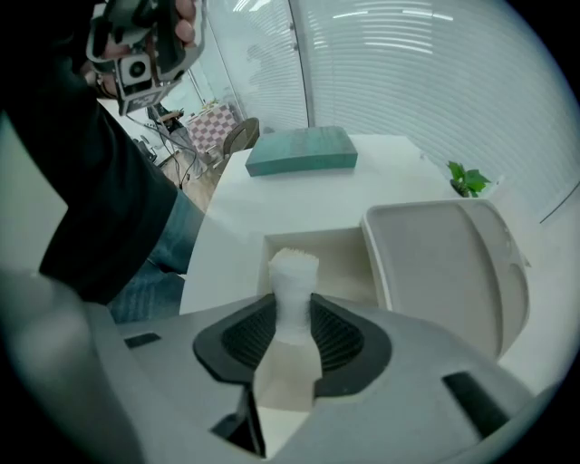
**Question:** Please tell me the depth of the point at (x=275, y=231) as seen from the camera. Report lengths in cm.
**Answer:** approx. 23.1 centimeters

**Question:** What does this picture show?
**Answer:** It shows a gripper holding a white object over an open container on a white table, with a person holding a device at the left.

**Question:** How far does the camera sit from the box tray at (x=340, y=255) (cm)?
**Answer:** approx. 20.0 centimeters

**Question:** How far does the camera sit from the point at (x=198, y=170) (cm)?
**Answer:** approx. 190.5 centimeters

**Question:** Length of the straight line joining the point at (x=272, y=355) and the box tray at (x=340, y=255) (cm)?
**Answer:** approx. 17.1 centimeters

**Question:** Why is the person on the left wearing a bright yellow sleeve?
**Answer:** The sleeve is actually dark, close to black.

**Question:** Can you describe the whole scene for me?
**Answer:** A gripper with black ribbed fingers holds a white object with a rough, pale top above an open, light-coloured container on a white table. A greenish box lies farther back on the table, and a green plant is off to the right. On the left, a person in a dark top and jeans holds up another handheld device, with glass partitions and blinds behind.

